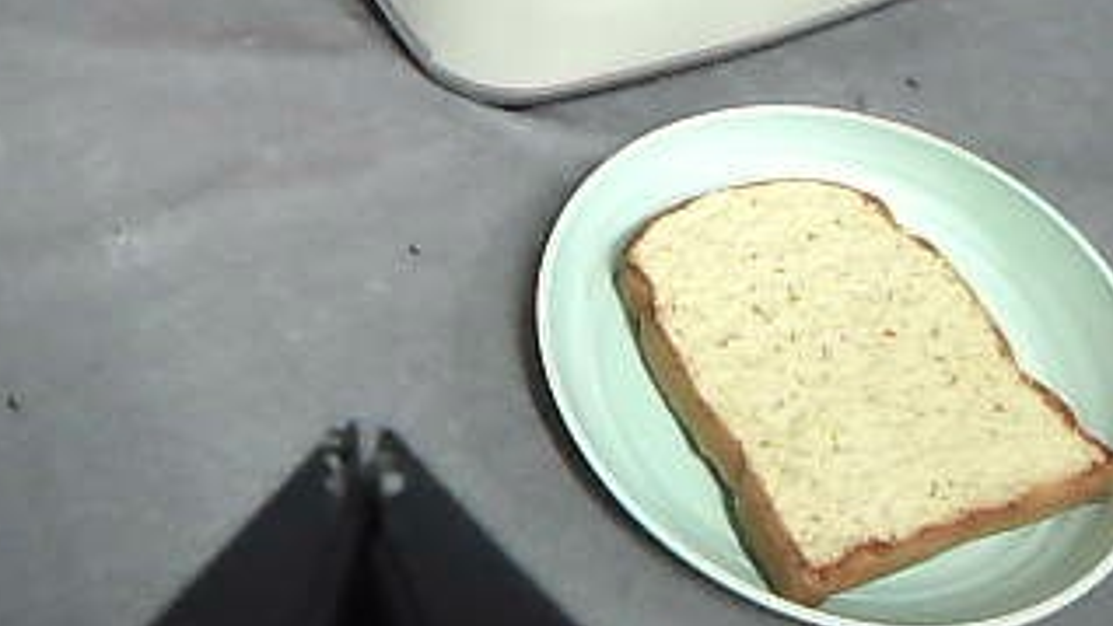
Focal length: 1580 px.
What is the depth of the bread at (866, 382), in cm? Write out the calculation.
True size ≈ 14.2 cm
Edge pixels: (756, 182), (956, 544)
Size in pixels = √((956 − 756)² + (544 − 182)²) = 414 px
Depth = focal length × true size / size in pixels = 1580 × 14.2 / 414 = 54.2 cm
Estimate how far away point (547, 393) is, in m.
0.53
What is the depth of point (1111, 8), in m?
0.65
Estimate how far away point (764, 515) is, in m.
0.48
